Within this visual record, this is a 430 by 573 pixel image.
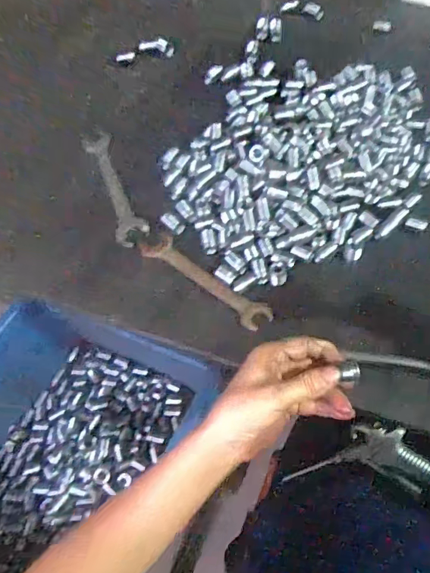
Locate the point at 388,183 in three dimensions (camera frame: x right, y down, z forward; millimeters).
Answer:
(209, -121, 521)

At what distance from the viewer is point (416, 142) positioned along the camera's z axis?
0.55 meters

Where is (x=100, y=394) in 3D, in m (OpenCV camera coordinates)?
(-0.160, 0.163, 0.684)

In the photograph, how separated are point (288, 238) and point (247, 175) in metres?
0.08

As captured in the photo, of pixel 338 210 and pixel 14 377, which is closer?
pixel 338 210

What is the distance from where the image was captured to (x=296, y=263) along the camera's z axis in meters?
0.50

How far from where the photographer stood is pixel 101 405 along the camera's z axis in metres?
0.67

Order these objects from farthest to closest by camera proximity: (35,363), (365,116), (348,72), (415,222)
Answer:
(35,363)
(348,72)
(365,116)
(415,222)

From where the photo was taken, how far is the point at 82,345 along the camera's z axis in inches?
29.20

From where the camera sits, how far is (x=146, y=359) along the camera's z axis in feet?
2.27

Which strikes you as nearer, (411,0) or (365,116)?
(365,116)

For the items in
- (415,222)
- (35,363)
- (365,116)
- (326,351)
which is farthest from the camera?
(35,363)

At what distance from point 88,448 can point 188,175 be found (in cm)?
38.1

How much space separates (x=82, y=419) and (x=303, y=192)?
0.43m

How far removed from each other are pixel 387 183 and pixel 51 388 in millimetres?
563

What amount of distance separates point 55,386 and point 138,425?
0.16 meters

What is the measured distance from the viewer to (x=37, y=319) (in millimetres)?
700

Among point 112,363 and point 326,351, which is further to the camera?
point 112,363

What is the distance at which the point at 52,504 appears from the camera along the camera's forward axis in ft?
2.00

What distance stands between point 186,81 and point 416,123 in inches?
13.67

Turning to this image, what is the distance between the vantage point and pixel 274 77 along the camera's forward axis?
0.65 m

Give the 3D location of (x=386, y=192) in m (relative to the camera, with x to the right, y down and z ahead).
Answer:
(0.206, -0.110, 0.518)

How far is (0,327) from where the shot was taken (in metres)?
0.66
